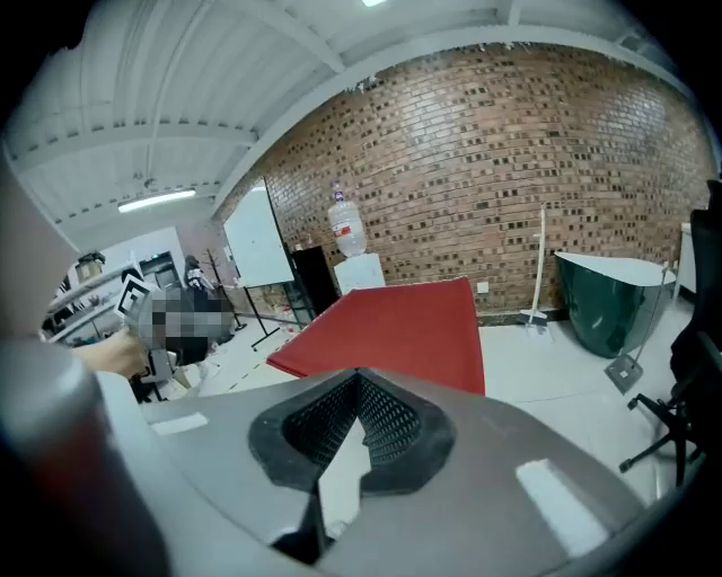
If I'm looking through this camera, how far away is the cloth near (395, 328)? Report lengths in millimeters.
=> 496 mm
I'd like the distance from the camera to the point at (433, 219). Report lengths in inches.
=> 49 in
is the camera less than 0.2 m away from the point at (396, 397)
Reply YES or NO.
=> YES
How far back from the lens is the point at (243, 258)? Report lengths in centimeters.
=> 174 cm
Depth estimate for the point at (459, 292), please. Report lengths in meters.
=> 0.58 m
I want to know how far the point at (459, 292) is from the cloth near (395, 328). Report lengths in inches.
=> 12 in
